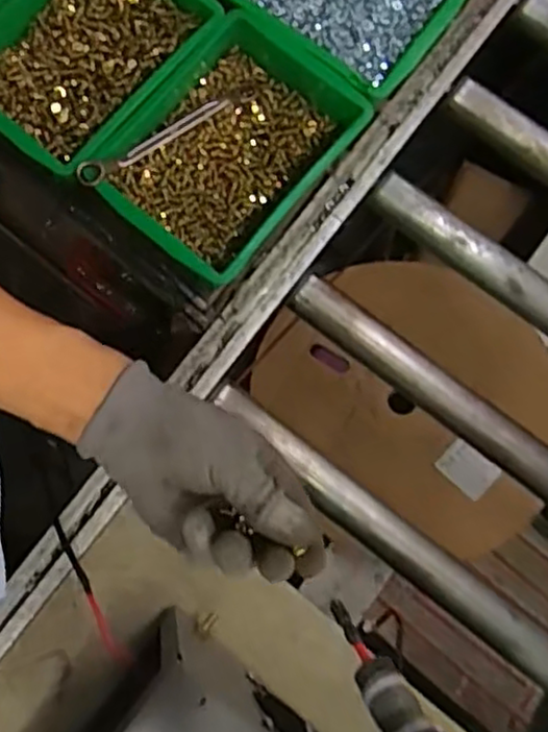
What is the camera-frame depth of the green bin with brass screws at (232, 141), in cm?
72.7
